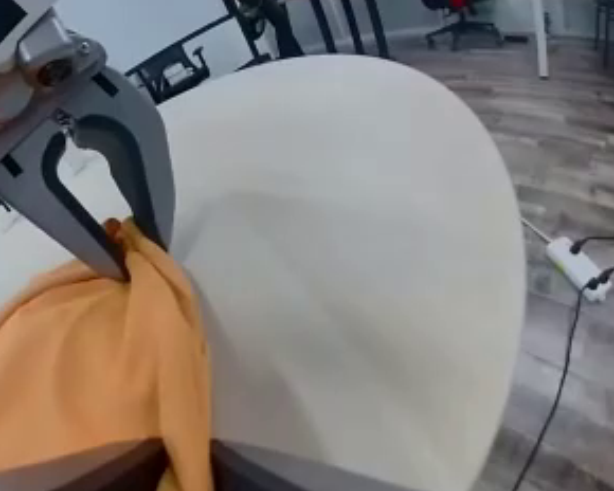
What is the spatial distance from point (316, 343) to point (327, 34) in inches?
120.51

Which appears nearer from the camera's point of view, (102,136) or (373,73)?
(102,136)

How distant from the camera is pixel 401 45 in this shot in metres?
3.004

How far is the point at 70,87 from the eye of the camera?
12.8 cm

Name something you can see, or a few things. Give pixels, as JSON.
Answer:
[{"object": "power strip", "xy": [579, 263]}, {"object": "cloth", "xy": [47, 367]}]

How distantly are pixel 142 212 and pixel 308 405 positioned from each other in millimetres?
136

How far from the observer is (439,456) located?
0.095 meters

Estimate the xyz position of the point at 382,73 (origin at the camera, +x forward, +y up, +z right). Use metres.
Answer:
(0.366, 0.194, 0.094)

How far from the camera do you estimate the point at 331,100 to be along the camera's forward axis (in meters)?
0.348

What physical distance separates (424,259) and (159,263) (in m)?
0.136

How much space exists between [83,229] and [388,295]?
15.8 centimetres

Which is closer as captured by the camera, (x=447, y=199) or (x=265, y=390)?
(x=265, y=390)

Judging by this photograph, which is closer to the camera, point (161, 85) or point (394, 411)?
point (394, 411)

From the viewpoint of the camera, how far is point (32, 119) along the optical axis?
4.59 inches

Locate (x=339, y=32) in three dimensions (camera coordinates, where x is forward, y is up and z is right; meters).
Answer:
(3.379, 2.302, 0.488)

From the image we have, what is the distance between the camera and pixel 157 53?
1.030 meters

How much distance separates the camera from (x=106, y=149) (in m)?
0.169

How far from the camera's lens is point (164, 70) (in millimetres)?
2837
